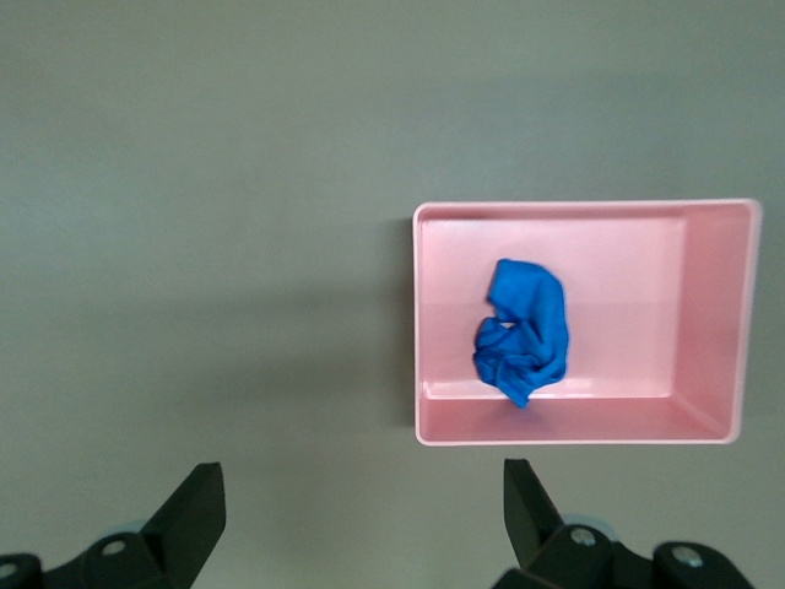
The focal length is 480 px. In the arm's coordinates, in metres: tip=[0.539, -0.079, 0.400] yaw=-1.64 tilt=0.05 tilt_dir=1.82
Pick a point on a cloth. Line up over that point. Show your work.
Cloth: pixel (521, 344)
Spot straight below the gripper: (397, 303)
Gap right in the picture ~ 0.141 m
Gap up in the picture ~ -0.045 m
Picture right, in the arm's axes = (cos(yaw), sin(yaw)) = (cos(-1.64), sin(-1.64)) = (-0.069, -0.998)
Picture up, in the arm's axes = (-sin(yaw), cos(yaw)) = (0.998, -0.069)
Move = gap right * picture right + gap up * picture up = 0.141 * (-0.069, -0.998) + (-0.045) * (0.998, -0.069) = (-0.055, -0.138) m
Target = tip + move = (0.539, -0.079) + (-0.055, -0.138) = (0.484, -0.217) m
Length of the move = sqrt((-0.055)**2 + (-0.138)**2) = 0.149 m
Already lined up (within 0.02 m)? 0.149 >= 0.02, so no
